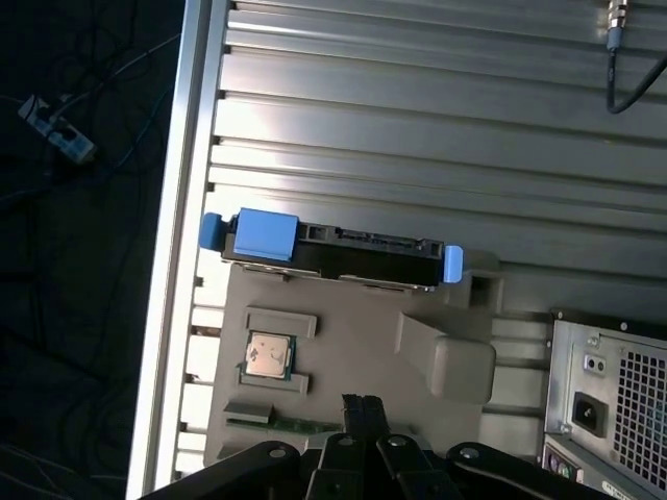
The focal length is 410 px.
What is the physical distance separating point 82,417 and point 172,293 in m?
1.04

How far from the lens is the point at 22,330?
1.11 metres

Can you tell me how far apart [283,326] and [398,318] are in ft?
0.30

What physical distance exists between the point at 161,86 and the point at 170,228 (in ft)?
3.30

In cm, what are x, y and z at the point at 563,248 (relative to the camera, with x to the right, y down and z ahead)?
(19.5, -0.6, 34.7)

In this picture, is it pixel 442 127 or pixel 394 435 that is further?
pixel 442 127

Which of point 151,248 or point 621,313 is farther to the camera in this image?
point 151,248

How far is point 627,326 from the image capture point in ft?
0.83

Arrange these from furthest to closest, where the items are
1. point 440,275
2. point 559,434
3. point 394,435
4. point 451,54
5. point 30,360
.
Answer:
point 30,360
point 451,54
point 559,434
point 440,275
point 394,435

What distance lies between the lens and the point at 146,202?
114.5cm

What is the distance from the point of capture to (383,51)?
35.1 centimetres

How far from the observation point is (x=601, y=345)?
0.977ft

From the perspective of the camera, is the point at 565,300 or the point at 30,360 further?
the point at 30,360

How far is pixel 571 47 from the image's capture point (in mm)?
354

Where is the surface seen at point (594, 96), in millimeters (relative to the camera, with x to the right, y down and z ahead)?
(226, -138, 353)

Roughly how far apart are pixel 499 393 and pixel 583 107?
255mm

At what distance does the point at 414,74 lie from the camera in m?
0.35

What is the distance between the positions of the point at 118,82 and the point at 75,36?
17.8 centimetres

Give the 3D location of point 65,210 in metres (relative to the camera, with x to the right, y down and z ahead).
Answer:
(-0.743, -0.124, 1.130)

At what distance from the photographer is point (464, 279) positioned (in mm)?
303

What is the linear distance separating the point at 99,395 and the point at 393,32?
1.18 metres

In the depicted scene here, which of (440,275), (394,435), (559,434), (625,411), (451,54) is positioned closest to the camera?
(394,435)

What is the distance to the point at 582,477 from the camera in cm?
27.9
